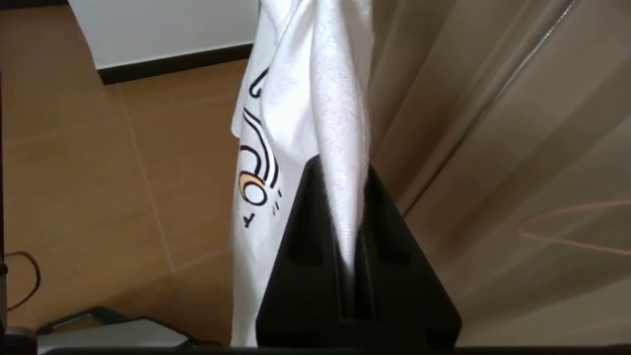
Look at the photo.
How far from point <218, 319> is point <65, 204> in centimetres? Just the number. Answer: 75.0
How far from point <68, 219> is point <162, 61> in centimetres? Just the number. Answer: 91.2
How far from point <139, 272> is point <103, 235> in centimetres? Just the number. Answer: 21.3
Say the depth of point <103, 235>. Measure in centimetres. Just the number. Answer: 116.2
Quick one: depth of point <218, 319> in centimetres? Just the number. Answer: 105.9
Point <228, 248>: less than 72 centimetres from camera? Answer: No
